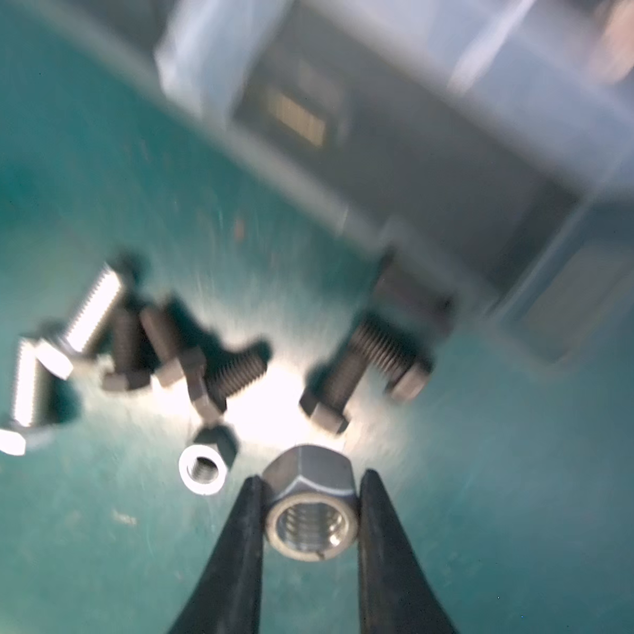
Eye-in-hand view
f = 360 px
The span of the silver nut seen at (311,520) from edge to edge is 0.022m.
